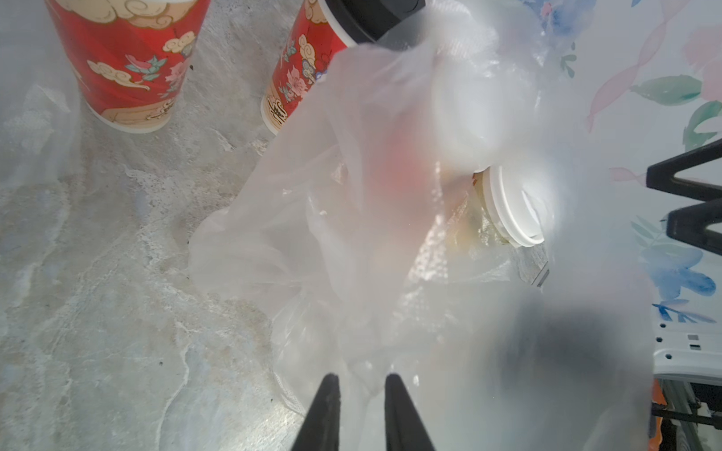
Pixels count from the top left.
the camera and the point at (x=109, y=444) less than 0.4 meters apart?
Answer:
Yes.
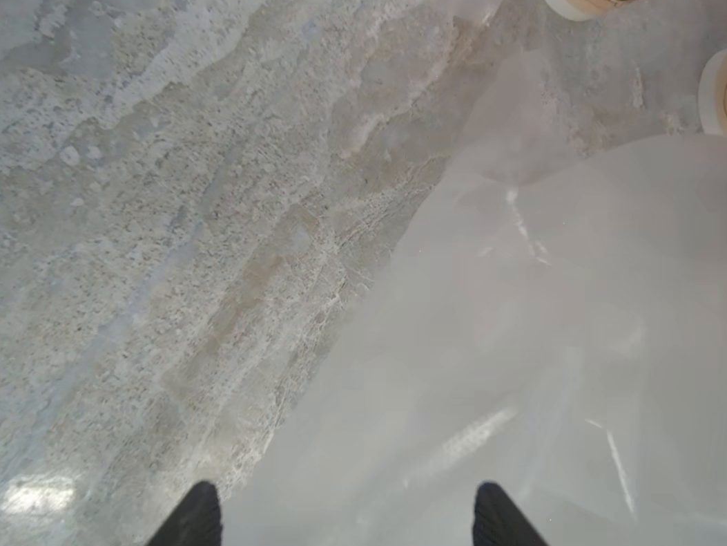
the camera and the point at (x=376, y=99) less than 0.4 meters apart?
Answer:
Yes.
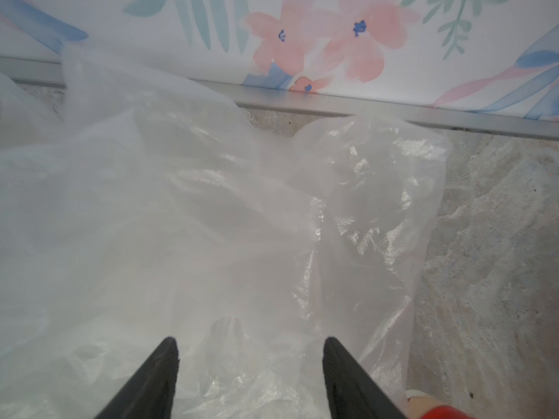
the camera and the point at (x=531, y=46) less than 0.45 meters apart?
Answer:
Yes.
